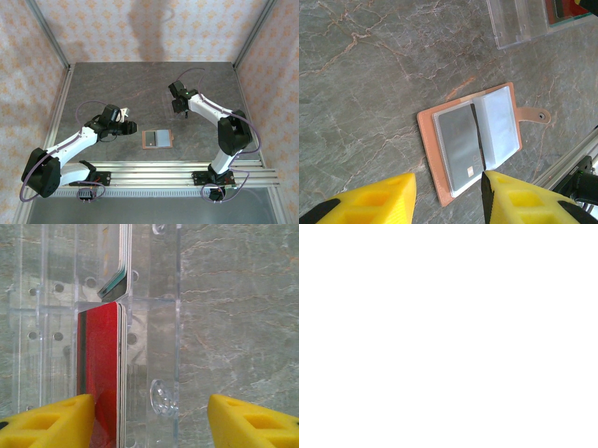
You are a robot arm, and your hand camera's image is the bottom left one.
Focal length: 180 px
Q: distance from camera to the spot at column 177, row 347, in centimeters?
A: around 18.7 cm
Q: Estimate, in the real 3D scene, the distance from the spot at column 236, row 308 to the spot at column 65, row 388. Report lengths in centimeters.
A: around 19.4 cm
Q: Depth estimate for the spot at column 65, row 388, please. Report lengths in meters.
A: around 0.161 m
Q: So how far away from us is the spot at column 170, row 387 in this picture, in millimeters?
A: around 186 mm
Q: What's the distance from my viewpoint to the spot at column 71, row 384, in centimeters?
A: around 16.2 cm
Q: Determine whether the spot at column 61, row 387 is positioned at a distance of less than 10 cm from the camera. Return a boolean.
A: false
